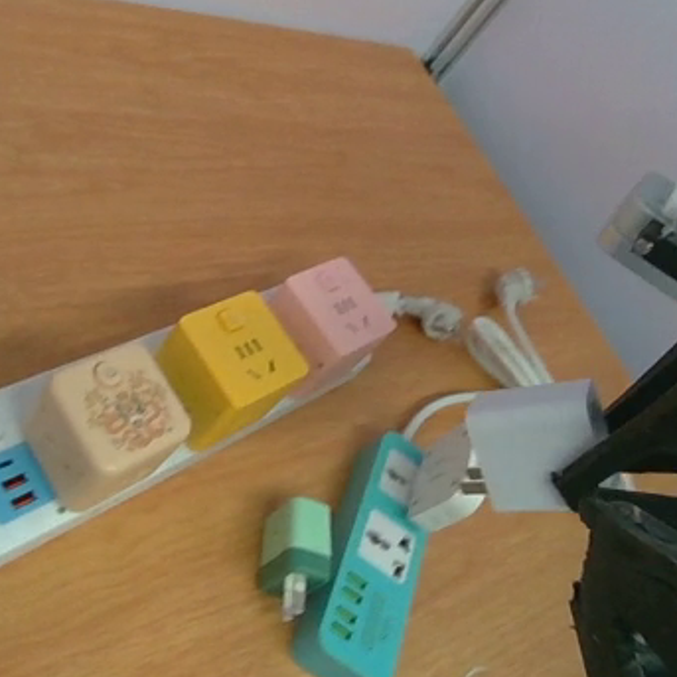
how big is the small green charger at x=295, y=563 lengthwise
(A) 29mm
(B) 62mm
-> (B) 62mm
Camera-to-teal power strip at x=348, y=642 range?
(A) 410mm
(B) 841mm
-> (A) 410mm
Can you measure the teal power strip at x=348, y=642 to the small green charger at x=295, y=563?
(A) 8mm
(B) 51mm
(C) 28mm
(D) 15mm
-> (B) 51mm
